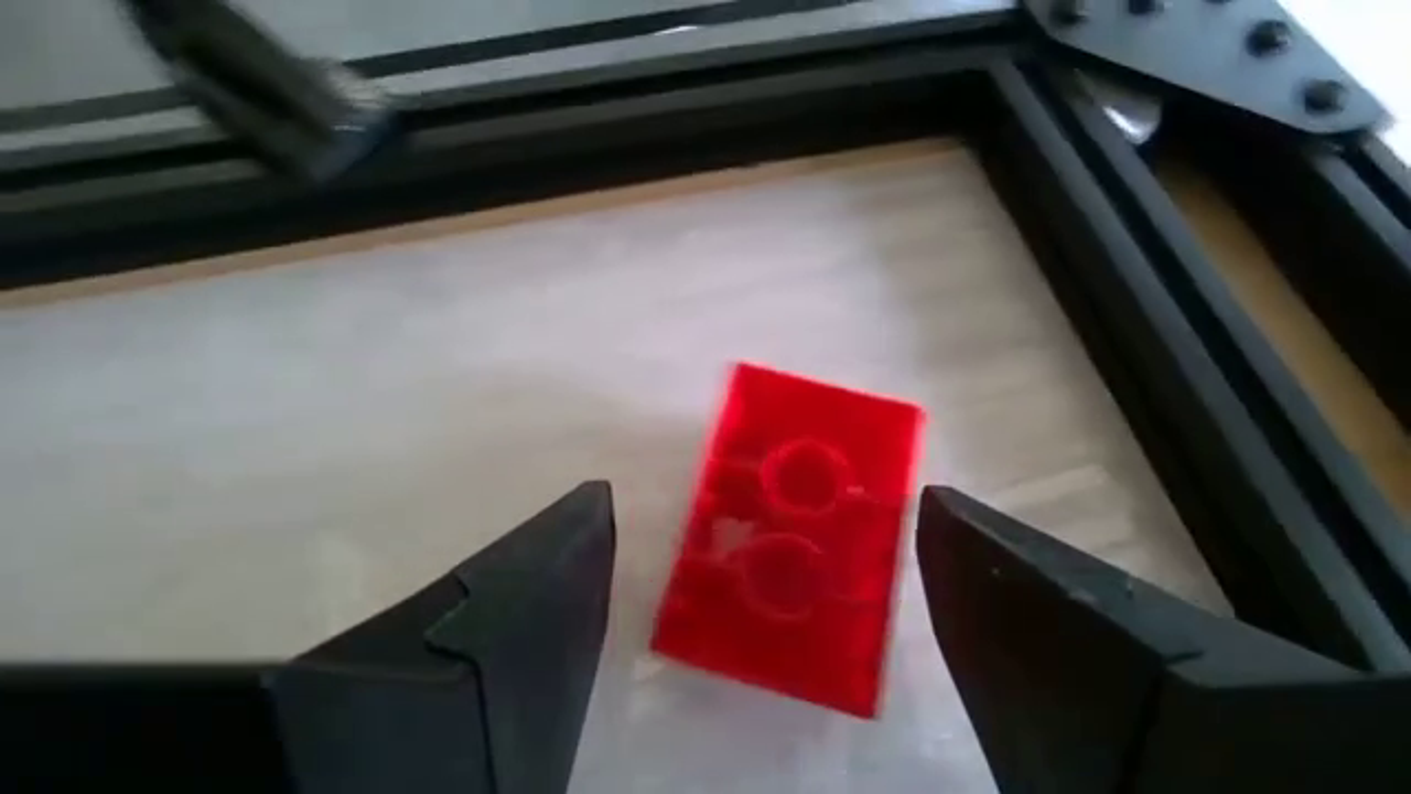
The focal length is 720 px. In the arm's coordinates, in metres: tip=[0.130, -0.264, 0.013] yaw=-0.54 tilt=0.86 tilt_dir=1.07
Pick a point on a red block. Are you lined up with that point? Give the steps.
Red block: at (788, 537)
Going straight down, the gripper lands at: (768, 530)
Gap right in the image ≈ 0.003 m
Gap up in the image ≈ -0.002 m
Image right, in the arm's axes = (cos(yaw), sin(yaw)) = (cos(-0.54), sin(-0.54)) = (0.858, -0.514)
Image up, in the arm's axes = (-sin(yaw), cos(yaw)) = (0.514, 0.858)
Move = gap right × image right + gap up × image up = 0.003 × (0.858, -0.514) + (-0.002) × (0.514, 0.858) = (0.002, -0.003) m
New position = tip + move = (0.130, -0.264) + (0.002, -0.003) = (0.132, -0.267) m
Length of the move = √(0.002² + (-0.003)²) = 0.004 m
Lined up (within 0.02 m)? 0.004 < 0.02, so yes
